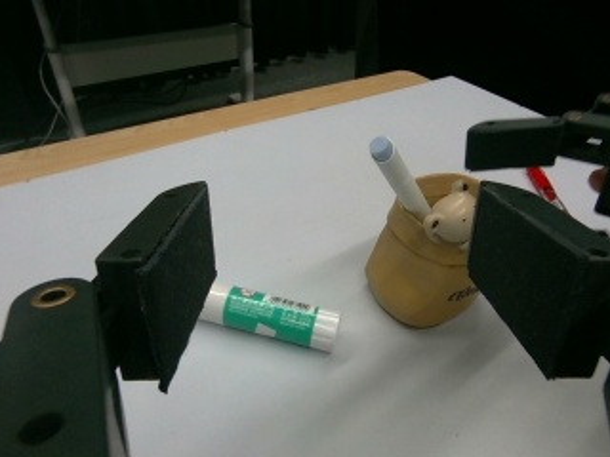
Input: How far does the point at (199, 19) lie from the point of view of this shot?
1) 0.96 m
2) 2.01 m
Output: 2) 2.01 m
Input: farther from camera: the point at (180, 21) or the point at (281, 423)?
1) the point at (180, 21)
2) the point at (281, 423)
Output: 1) the point at (180, 21)
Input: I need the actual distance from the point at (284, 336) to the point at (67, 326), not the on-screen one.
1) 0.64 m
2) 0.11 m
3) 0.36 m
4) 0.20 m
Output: 4) 0.20 m
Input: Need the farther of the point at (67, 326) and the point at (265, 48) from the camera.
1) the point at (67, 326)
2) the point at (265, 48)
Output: 2) the point at (265, 48)
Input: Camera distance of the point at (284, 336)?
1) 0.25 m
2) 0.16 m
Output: 1) 0.25 m
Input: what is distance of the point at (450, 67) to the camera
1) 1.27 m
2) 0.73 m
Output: 1) 1.27 m
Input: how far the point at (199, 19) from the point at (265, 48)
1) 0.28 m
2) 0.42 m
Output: 2) 0.42 m
